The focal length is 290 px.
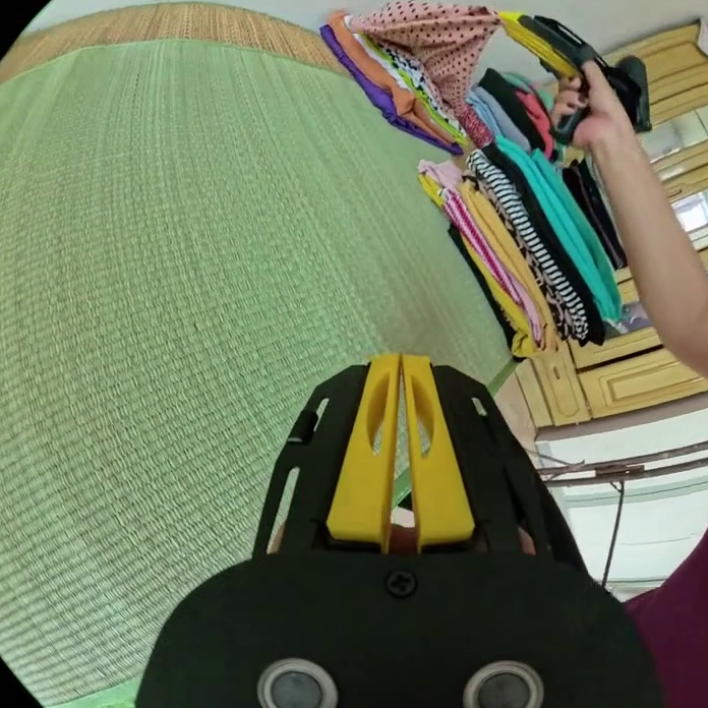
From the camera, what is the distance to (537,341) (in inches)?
20.28

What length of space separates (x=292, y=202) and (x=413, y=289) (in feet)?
0.75

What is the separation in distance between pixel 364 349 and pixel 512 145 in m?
0.54

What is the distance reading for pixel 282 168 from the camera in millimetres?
381

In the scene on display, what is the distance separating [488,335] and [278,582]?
1.898 ft

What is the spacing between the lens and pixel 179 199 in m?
0.28

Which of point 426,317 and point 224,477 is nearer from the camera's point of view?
point 224,477

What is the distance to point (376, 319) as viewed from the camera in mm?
394

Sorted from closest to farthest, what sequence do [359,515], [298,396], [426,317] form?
[359,515] < [298,396] < [426,317]

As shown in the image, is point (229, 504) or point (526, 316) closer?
point (229, 504)

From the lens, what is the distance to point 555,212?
43.6 cm

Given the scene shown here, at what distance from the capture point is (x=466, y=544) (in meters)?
0.06

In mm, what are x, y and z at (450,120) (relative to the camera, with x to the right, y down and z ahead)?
(252, -700, 653)

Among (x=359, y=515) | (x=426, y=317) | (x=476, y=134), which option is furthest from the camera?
(x=476, y=134)

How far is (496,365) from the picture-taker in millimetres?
520

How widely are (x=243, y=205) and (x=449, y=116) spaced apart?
712 millimetres

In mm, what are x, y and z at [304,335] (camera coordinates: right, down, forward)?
(-58, -22, 333)

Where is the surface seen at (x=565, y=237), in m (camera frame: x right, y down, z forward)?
(0.402, -0.237, 0.433)

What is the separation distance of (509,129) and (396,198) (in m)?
0.98

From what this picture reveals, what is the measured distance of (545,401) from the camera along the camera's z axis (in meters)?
1.68

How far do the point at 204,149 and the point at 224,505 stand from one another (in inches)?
17.22

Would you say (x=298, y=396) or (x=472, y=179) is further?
(x=472, y=179)

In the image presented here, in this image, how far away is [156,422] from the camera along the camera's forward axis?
8.75 inches
